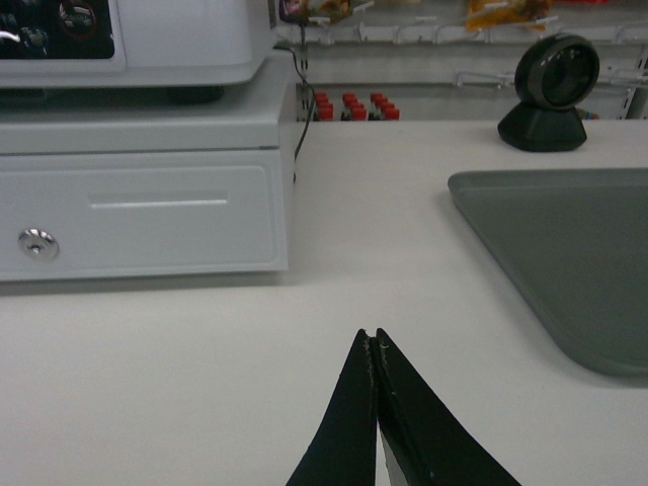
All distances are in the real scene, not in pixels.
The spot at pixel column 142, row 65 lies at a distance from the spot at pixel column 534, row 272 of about 28cm.
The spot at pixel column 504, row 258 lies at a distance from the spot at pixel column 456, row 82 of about 96cm.
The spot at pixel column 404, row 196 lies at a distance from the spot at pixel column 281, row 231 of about 20cm.
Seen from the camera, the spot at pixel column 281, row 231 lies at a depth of 25cm.
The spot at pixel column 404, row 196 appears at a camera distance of 41cm.
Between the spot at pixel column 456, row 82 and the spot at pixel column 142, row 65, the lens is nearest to the spot at pixel column 142, row 65.
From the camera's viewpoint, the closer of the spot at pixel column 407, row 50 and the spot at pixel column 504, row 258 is the spot at pixel column 504, row 258.
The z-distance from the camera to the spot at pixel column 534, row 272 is 29cm.
